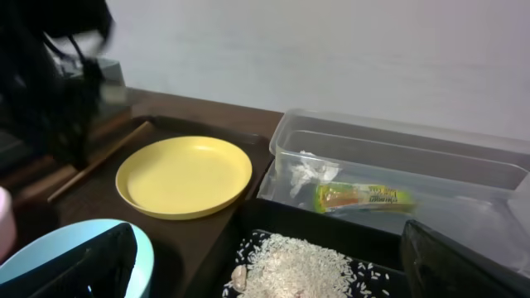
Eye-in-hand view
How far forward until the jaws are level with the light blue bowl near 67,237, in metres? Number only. 0.114
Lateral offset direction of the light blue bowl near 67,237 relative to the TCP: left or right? left
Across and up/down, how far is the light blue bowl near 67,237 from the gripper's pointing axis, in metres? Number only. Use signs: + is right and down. -0.179, 0.104
